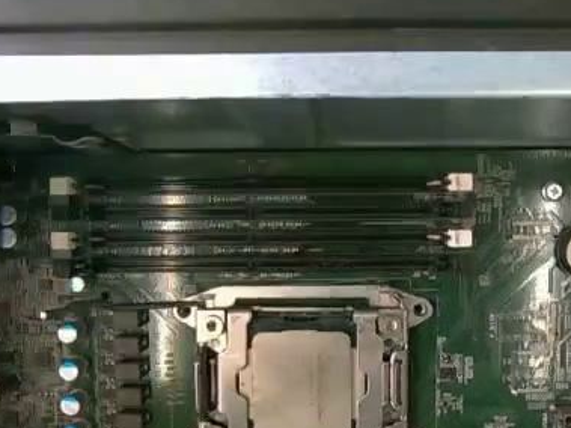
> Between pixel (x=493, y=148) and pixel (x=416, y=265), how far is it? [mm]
56
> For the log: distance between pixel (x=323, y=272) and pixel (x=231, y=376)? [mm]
55
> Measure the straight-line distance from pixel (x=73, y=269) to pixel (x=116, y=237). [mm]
21
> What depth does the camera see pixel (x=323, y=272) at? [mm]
241
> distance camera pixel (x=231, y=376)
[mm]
237
